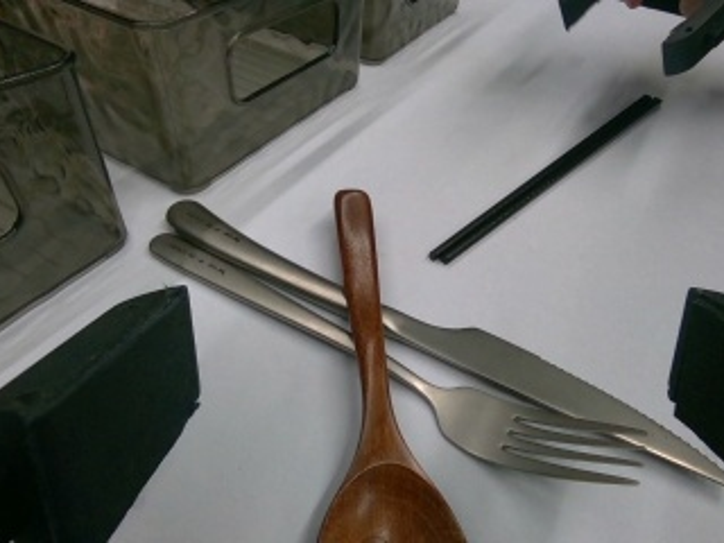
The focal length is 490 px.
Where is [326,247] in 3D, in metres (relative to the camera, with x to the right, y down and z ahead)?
(-0.015, -0.011, 0.219)

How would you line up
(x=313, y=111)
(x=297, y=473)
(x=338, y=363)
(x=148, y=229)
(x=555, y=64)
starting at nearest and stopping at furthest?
(x=297, y=473)
(x=338, y=363)
(x=148, y=229)
(x=313, y=111)
(x=555, y=64)

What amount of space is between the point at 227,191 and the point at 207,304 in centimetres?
6.9

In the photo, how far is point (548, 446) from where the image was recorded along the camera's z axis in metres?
0.158

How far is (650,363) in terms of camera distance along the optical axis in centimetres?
18.7

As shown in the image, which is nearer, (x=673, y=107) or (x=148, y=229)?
(x=148, y=229)

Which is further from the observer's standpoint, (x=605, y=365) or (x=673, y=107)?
(x=673, y=107)

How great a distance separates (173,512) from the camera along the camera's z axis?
141mm

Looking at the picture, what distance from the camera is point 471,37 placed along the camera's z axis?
38.8 centimetres

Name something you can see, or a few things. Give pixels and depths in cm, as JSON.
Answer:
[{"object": "spoon bowl", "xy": [390, 503], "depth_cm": 13.2}]

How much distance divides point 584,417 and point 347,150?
0.588 ft

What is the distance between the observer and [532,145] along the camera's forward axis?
0.949 ft

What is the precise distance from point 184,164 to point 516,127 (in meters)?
0.197

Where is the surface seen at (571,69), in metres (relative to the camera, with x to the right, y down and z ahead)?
(0.160, -0.155, 0.366)

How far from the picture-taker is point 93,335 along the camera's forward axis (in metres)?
0.068

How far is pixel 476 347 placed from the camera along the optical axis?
0.182 m

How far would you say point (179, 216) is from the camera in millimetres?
216

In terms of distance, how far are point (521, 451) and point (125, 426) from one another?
128mm
